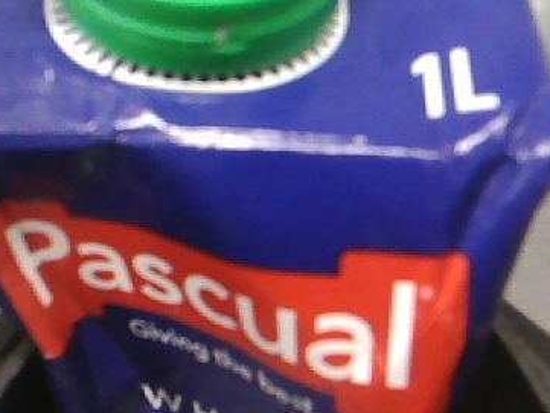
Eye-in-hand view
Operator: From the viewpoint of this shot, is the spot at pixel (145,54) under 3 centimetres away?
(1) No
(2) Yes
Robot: (1)
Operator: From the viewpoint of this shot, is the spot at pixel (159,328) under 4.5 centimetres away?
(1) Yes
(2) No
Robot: (2)
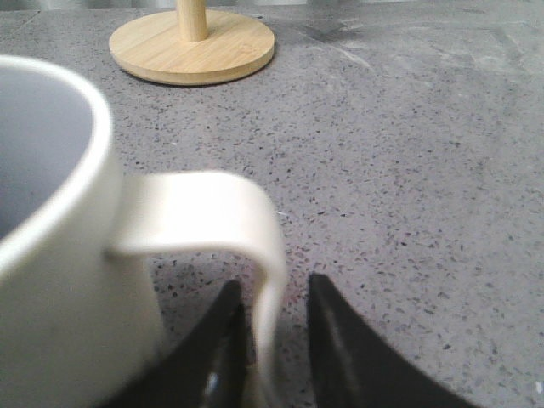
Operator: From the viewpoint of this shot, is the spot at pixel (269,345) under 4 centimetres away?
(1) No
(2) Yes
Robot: (1)
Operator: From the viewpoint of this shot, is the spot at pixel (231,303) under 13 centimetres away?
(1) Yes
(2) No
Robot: (1)
